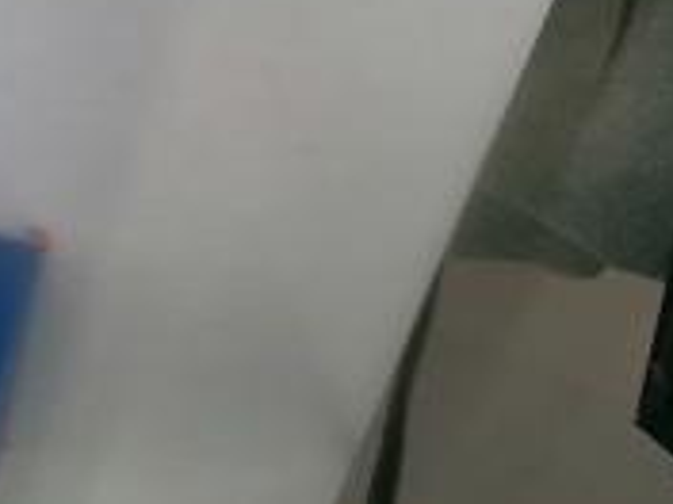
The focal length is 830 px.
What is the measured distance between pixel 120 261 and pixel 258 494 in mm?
123

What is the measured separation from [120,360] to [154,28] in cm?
13.0

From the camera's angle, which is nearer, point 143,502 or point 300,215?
point 300,215

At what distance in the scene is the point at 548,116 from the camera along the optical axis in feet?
1.35

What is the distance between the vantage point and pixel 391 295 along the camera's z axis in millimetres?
326

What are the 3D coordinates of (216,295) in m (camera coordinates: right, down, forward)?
(-0.046, 0.017, 0.313)

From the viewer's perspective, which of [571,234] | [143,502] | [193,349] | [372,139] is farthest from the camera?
[571,234]

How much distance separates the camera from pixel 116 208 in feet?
0.95

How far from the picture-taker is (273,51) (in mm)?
278

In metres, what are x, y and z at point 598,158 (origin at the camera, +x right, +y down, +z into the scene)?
(0.118, -0.044, 0.418)

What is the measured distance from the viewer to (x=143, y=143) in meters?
0.28

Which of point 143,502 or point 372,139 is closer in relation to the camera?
point 372,139

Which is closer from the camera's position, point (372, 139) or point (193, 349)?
point (372, 139)

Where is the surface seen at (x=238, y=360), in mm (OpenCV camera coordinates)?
(-39, 43, 326)

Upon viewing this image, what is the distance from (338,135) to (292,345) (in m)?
0.09

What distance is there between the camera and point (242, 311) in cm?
31.7

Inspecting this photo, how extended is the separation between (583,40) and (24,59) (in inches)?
10.36

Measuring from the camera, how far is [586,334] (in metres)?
1.13

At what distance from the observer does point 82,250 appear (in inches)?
11.59

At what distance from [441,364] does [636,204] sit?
701mm

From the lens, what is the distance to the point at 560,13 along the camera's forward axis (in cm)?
41.3

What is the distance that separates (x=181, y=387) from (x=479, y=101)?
0.15 meters

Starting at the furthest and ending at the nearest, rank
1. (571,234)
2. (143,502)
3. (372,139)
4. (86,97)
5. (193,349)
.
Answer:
(571,234) > (143,502) > (193,349) > (372,139) > (86,97)
